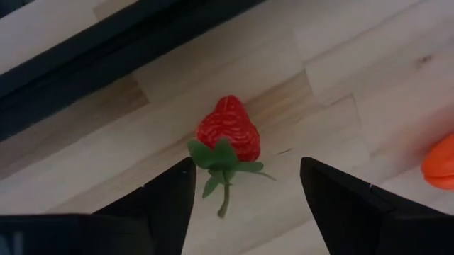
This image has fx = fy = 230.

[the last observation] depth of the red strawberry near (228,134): 95mm
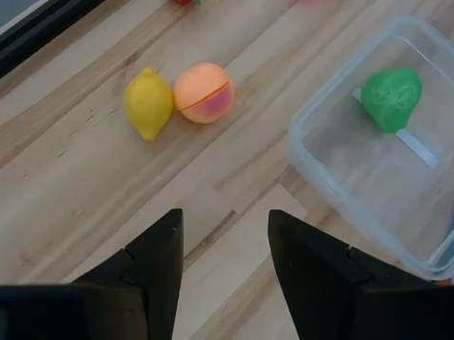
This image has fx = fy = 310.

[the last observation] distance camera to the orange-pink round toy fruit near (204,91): 256mm
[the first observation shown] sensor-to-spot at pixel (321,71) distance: 120mm
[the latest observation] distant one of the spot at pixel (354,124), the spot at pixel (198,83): the spot at pixel (354,124)
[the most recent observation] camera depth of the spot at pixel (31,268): 247mm
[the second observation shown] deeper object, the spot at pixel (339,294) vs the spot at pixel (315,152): the spot at pixel (315,152)
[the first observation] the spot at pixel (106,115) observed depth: 112mm
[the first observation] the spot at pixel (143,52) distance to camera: 90mm
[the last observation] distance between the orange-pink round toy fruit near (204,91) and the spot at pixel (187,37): 90mm
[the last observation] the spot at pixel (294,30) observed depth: 332mm
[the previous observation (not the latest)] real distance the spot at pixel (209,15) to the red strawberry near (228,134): 48mm
